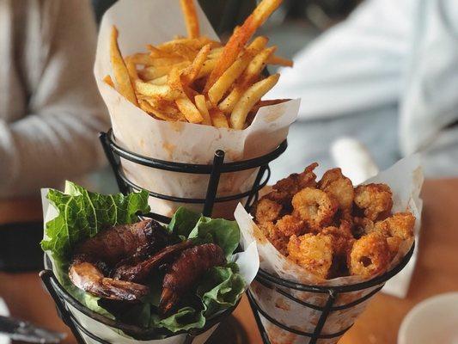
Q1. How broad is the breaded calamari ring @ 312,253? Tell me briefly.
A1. The real-world width of the breaded calamari ring @ 312,253 is close to 1.2in.

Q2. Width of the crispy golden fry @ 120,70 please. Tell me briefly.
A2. The real width of the crispy golden fry @ 120,70 is roughly 0.4in.

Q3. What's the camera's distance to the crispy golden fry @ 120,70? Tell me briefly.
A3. The crispy golden fry @ 120,70 appears at a camera distance of 25.4in.

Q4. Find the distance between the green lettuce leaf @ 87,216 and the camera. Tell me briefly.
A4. From the viewpoint of this photo, the green lettuce leaf @ 87,216 is 22.8in away.

